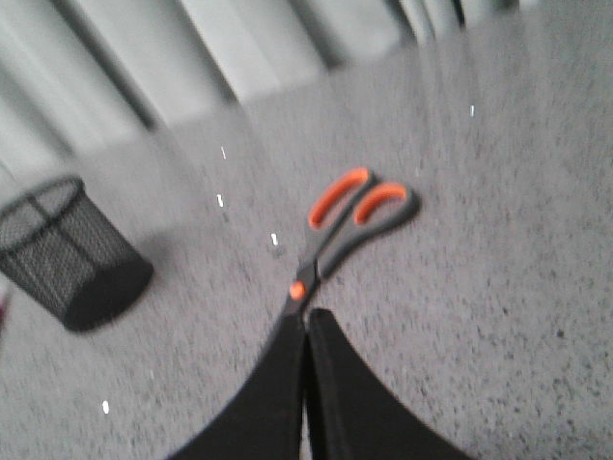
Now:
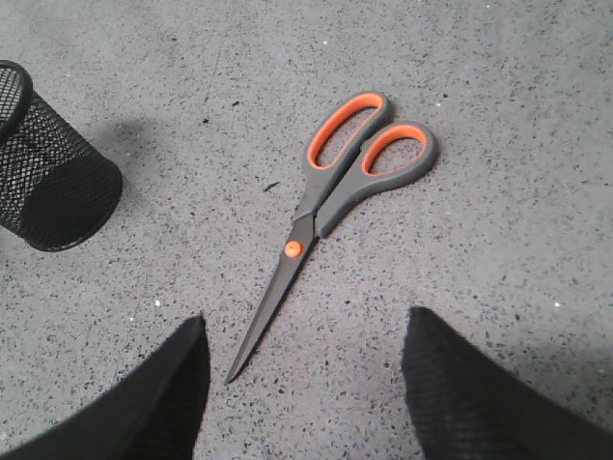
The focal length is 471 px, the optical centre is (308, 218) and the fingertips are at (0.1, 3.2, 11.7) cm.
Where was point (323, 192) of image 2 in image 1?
[321, 244]
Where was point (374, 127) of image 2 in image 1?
[362, 192]
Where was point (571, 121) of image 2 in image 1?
[530, 161]
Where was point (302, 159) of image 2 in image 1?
[305, 228]
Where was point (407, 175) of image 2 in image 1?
[392, 220]
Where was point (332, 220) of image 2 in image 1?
[330, 262]
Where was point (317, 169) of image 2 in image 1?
[316, 231]
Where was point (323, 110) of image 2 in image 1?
[323, 192]
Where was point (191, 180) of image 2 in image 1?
[211, 260]
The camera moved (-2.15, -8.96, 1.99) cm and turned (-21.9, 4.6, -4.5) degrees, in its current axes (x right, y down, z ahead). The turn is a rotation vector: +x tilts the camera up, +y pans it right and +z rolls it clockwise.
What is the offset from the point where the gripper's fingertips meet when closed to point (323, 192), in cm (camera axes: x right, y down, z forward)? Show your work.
Match in image 1: (321, 244)
Lens distortion: small
Without the rotation = (321, 244) rotated by (21.9, -4.6, 4.5) degrees = (288, 58)
Parallax in y = 58 - 192 = -134 px
Pixels from centre = 58 - 218 = -160 px
Depth = (focal length · move down - pixels from centre · move ahead) / parallax = (471 · (-8.96) - (-160) · 1.99) / (-134) = (-4220.16 - (-318.4)) / (-134) = -3901.76 / (-134) = 29.1 cm
Right of the camera = (x - centre x) · depth / focal length = (323 - 308) · 29.1 / 471 = 0.9 cm
Down from the camera = (y - centre y) · depth / focal length = (192 - 218) · 29.1 / 471 = -1.6 cm
From the fingertips = (right, down, depth) - fingertips = (0.9, -1.6, 29.1) - (0.1, 3.2, 11.7) = (0.8, -4.8, 17.4) cm
If I closed now, would that point be between the fingertips? no
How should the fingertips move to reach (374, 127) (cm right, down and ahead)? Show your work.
Match in image 1: (362, 192)
Lens distortion: small
Without the rotation = (362, 192) rotated by (21.9, -4.6, 4.5) degrees = (337, 2)
Parallax in y = 2 - 127 = -125 px
Pixels from centre = 2 - 218 = -216 px
Depth = (focal length · move down - pixels from centre · move ahead) / parallax = (471 · (-8.96) - (-216) · 1.99) / (-125) = (-4220.16 - (-429.84)) / (-125) = -3790.32 / (-125) = 30.3 cm
Right of the camera = (x - centre x) · depth / focal length = (374 - 308) · 30.3 / 471 = 4.2 cm
Down from the camera = (y - centre y) · depth / focal length = (127 - 218) · 30.3 / 471 = -5.9 cm
From the fingertips = (right, down, depth) - fingertips = (4.2, -5.9, 30.3) - (0.1, 3.2, 11.7) = (4.1, -9.1, 18.6) cm
If I closed now, would that point be between the fingertips? no
